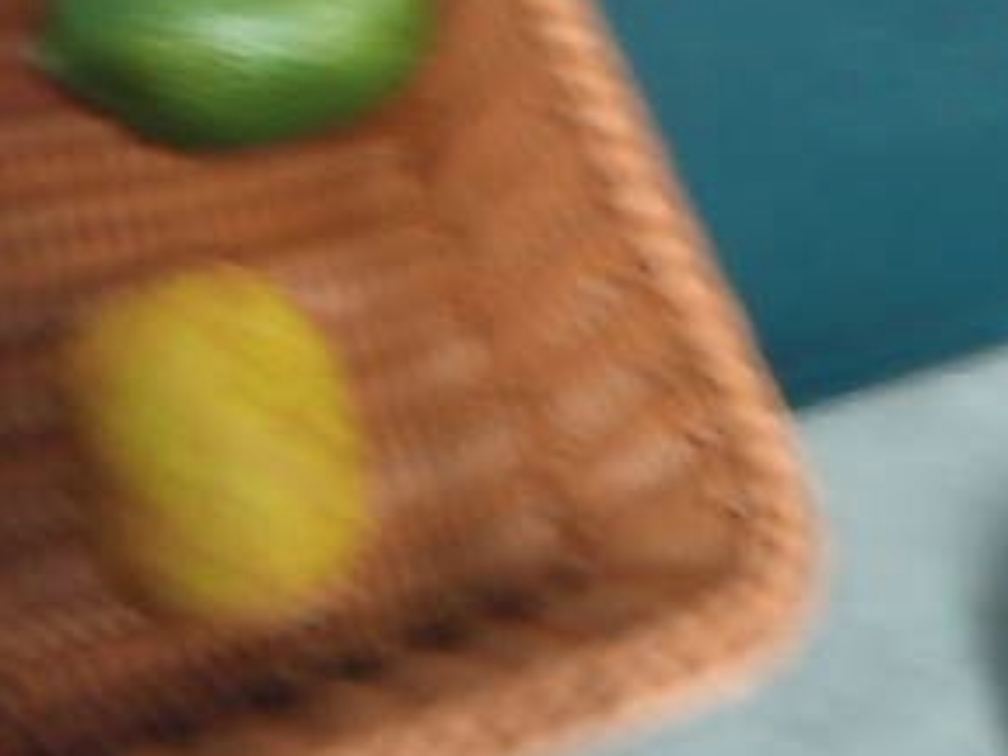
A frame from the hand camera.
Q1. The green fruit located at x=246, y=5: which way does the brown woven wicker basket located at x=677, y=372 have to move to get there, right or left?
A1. Left

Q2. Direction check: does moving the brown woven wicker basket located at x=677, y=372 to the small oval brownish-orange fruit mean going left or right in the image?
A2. Left

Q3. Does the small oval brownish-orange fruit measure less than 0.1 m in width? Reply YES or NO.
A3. YES

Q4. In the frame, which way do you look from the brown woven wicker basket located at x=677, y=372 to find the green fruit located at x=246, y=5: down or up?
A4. Up

